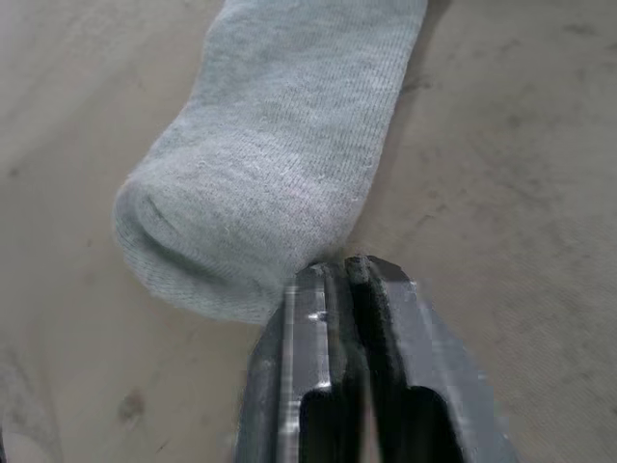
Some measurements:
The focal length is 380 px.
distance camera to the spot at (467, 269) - 88 millimeters.
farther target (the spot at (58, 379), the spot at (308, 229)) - The spot at (58, 379).
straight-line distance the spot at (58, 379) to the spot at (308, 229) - 102 millimeters.
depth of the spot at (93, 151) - 150 millimeters.
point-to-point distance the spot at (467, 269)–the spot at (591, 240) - 26 millimeters.
